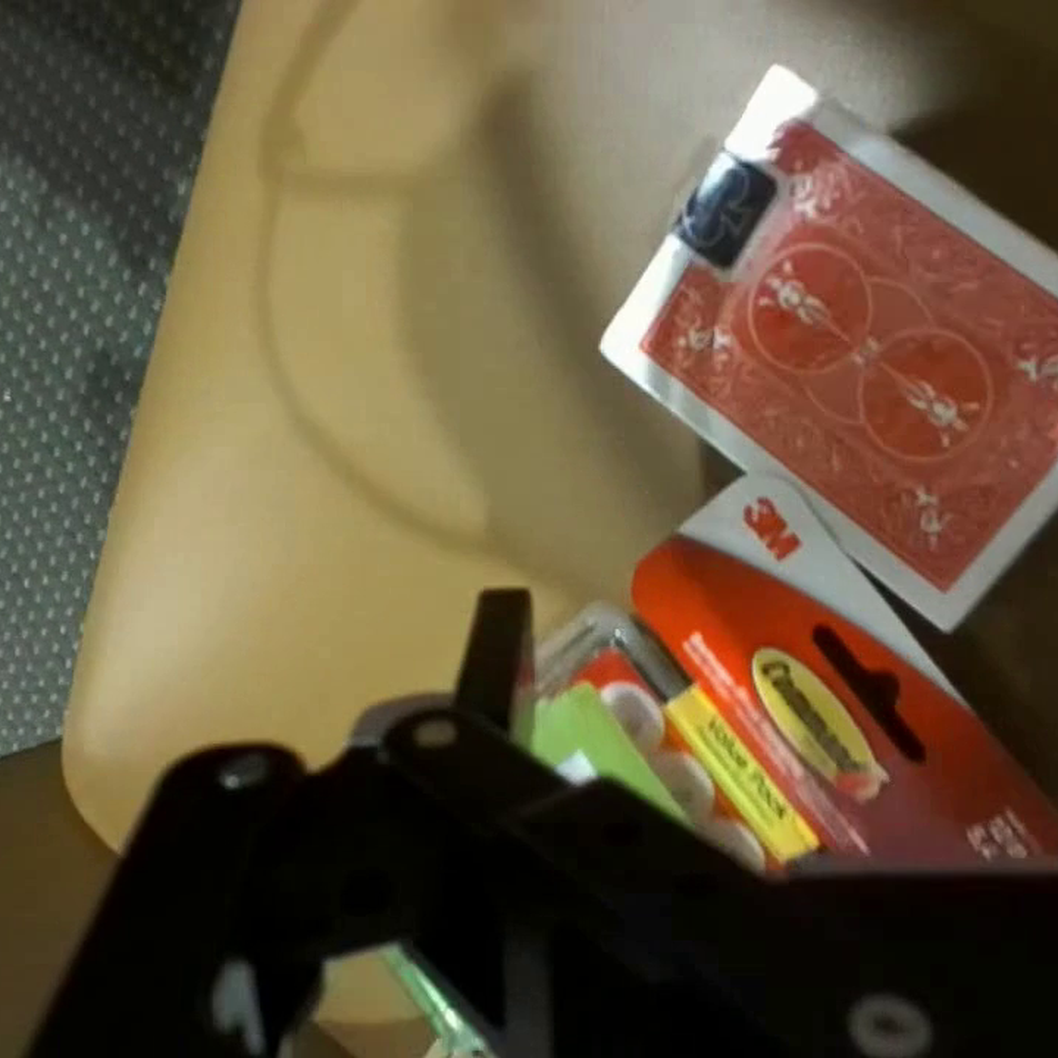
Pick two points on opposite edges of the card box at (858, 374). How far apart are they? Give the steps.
True span ~ 6.2 cm
Opposite edges: (784, 475), (984, 206)
Span in pixels = sqrt((984 - 784)**2 + (475 - 206)**2) = 335 px
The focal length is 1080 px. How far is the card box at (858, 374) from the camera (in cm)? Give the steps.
Distance = focal length * true span / span in pixels = 1080 * 6.2 / 335 = 20.0 cm
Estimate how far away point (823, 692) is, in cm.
22.1
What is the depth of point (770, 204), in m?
0.214
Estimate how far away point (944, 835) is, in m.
0.214
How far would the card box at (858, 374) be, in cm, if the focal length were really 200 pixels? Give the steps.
Distance = focal length * true span / span in pixels = 200 * 6.2 / 335 = 3.7 cm
